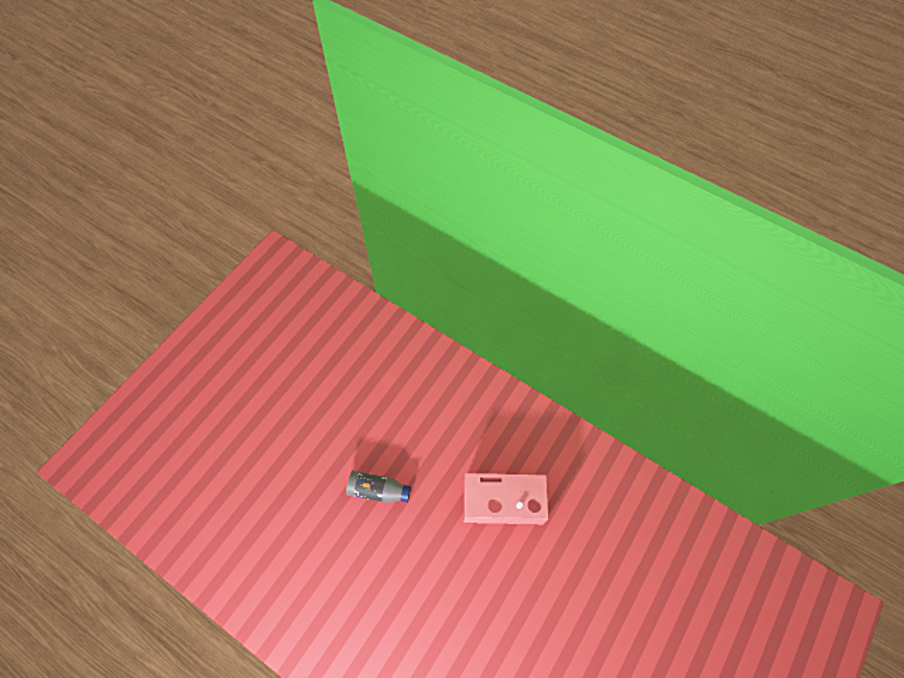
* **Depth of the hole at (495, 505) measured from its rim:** 11 mm
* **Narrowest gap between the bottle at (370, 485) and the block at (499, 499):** 99 mm
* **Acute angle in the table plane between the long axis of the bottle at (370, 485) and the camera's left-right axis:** 11 degrees
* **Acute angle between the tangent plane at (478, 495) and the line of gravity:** 90 degrees
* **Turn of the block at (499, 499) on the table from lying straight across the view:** 1 degree
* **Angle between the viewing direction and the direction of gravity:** 25 degrees
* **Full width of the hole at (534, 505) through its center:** 25 mm
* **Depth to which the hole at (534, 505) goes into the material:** 19 mm
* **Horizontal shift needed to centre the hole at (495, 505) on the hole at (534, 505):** 69 mm
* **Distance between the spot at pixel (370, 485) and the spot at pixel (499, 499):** 233 mm
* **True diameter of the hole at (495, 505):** 26 mm
